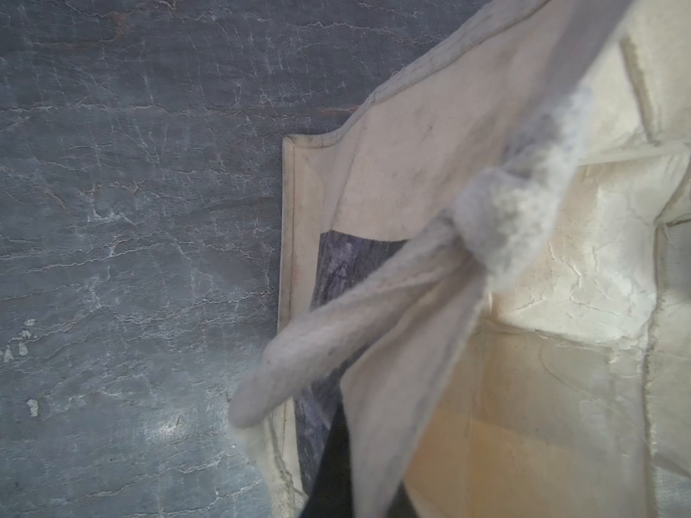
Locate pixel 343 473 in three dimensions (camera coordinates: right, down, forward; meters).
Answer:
(0.000, 0.043, 0.063)

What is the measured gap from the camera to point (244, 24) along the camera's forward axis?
28.9cm

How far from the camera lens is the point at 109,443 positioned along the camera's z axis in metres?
0.273

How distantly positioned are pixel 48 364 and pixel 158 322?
87 millimetres

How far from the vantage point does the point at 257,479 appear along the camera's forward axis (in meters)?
0.317

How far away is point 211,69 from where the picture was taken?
283mm

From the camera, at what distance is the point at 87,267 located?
261 mm

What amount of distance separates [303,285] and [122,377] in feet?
0.600

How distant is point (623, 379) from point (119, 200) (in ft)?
1.504

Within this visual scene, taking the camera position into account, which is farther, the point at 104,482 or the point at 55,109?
the point at 104,482

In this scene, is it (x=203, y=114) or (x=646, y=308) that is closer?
(x=646, y=308)

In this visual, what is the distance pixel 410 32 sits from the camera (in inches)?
13.69

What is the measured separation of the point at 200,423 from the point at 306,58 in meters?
0.371

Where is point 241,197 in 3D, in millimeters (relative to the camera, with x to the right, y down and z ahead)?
(-105, -59, 297)

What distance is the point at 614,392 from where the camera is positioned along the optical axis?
0.786 ft

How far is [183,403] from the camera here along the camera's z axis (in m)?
0.291

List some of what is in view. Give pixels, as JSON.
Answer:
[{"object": "knotted strap", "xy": [502, 225]}]
